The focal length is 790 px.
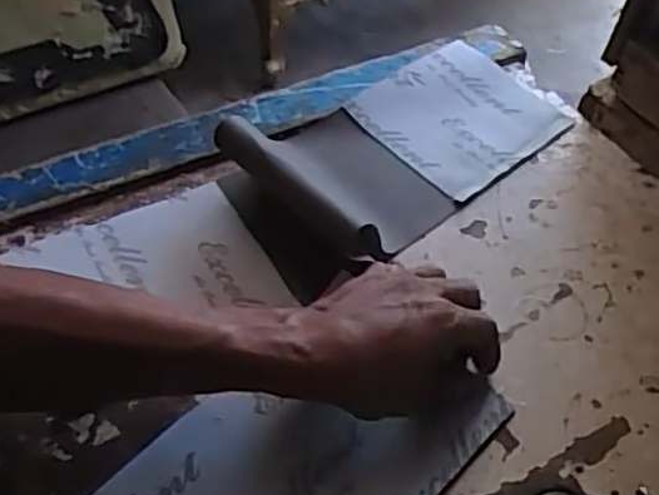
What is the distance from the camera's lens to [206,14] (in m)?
1.904

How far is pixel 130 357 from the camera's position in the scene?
42.7 centimetres

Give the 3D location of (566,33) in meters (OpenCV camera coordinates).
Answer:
(0.639, -0.577, 2.100)

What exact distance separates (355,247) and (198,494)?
0.588 ft

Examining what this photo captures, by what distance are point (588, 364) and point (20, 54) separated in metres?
1.369

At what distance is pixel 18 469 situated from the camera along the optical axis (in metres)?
0.466

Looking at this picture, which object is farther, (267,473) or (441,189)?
(441,189)

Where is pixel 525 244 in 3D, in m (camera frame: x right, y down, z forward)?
(0.150, -0.002, 0.597)

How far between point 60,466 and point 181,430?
0.069 metres

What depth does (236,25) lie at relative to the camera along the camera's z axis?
1.888 metres

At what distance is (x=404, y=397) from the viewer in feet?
1.464

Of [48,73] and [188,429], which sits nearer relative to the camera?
[188,429]

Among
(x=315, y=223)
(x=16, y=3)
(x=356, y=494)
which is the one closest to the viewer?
(x=356, y=494)

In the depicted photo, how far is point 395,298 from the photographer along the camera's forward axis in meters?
0.452

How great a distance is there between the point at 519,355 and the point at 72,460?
0.942 ft

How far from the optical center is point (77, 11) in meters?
1.572

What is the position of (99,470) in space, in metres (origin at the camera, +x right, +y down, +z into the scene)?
(-0.132, 0.129, 0.466)

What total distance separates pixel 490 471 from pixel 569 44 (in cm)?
184.3

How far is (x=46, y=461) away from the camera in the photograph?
0.467 m

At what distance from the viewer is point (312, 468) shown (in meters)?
0.466

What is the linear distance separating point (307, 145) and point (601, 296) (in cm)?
26.3

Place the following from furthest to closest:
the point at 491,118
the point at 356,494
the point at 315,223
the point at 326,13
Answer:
the point at 326,13, the point at 491,118, the point at 315,223, the point at 356,494

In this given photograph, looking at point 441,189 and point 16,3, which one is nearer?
point 441,189
